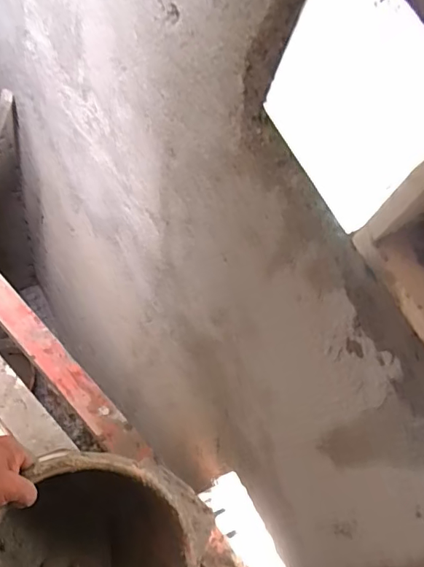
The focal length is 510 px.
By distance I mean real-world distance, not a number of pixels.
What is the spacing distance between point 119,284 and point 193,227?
2.041 feet

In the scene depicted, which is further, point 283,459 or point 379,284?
point 283,459

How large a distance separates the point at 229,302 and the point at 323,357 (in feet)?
0.812

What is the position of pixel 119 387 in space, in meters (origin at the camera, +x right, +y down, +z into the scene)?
(-0.417, 0.470, 2.228)

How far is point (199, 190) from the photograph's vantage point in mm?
857

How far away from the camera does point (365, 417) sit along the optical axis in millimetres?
683

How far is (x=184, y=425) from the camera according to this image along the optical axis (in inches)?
54.81

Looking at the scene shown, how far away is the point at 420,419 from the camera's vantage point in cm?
60.1

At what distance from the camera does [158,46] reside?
80.8 cm

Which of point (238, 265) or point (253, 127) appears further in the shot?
point (238, 265)

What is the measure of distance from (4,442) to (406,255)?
1.480ft

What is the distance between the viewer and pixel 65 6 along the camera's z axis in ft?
3.510

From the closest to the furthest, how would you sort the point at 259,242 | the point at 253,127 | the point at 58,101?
1. the point at 253,127
2. the point at 259,242
3. the point at 58,101

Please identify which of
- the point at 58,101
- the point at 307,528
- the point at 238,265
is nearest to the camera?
the point at 238,265

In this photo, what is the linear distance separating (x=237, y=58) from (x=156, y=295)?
2.098ft

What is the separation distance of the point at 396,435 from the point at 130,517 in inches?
15.03

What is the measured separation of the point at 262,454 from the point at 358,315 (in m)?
0.495

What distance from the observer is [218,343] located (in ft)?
3.350

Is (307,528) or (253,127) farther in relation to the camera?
(307,528)

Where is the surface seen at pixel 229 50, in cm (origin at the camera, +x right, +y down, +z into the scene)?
(1.2, -26.1, 67.6)

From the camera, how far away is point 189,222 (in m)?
0.930

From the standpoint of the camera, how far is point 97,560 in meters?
0.608

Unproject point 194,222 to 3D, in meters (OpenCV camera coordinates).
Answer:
(-0.037, -0.095, 0.918)
